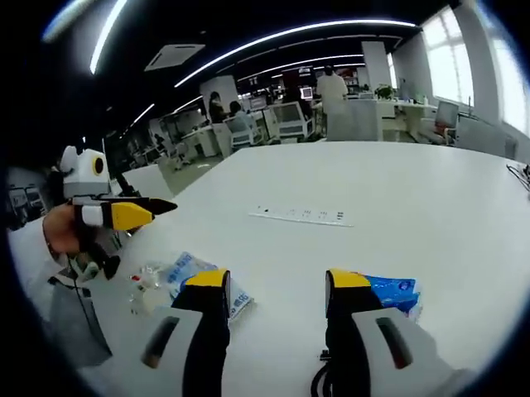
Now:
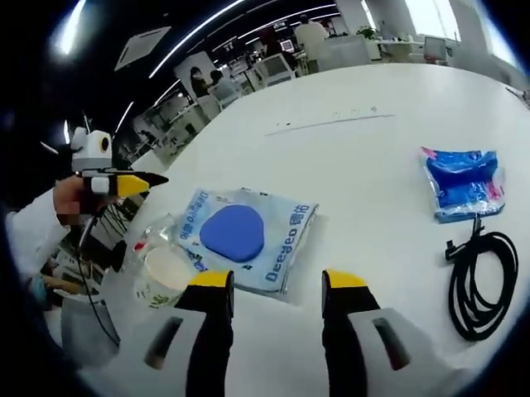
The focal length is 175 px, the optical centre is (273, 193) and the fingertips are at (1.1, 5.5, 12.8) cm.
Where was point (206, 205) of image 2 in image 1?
[188, 265]
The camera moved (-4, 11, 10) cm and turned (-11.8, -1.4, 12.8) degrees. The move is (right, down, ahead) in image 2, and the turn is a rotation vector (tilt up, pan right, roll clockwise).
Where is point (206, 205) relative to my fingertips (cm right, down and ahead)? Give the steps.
In image 1: (188, 265)
Lens distortion: too large to triangulate
Estimated depth ≈ 27.3 cm
Right of the camera ≈ -11.1 cm
Down from the camera ≈ 2.0 cm
Offset = (right, down, depth) - fingertips = (-11.1, 2.0, 27.3) - (1.1, 5.5, 12.8) = (-12.2, -3.5, 14.5) cm
Would closing now pinch that exact spot? no
